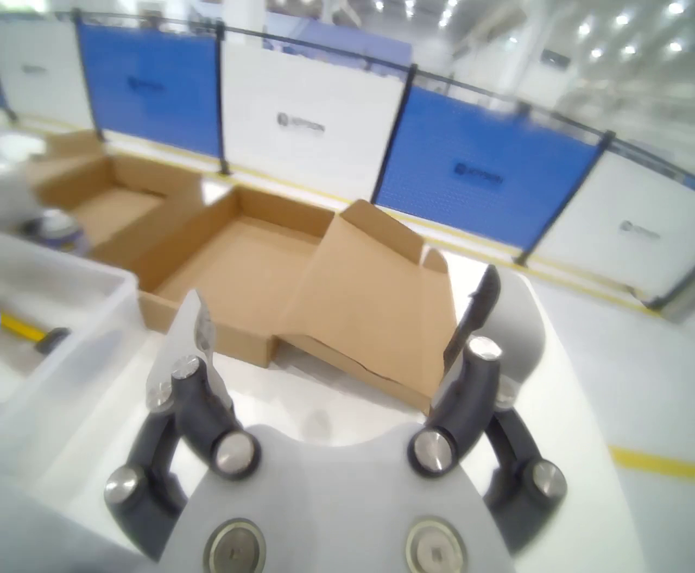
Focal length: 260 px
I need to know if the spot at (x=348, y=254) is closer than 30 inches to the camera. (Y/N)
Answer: Y.
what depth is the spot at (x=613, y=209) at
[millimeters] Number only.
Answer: 1999
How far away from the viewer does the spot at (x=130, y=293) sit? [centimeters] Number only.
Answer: 25.9
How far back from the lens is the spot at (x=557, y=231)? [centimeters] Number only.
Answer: 222.6
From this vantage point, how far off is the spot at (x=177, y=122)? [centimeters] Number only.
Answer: 237.9
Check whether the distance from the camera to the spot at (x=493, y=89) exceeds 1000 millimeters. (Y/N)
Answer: Y.
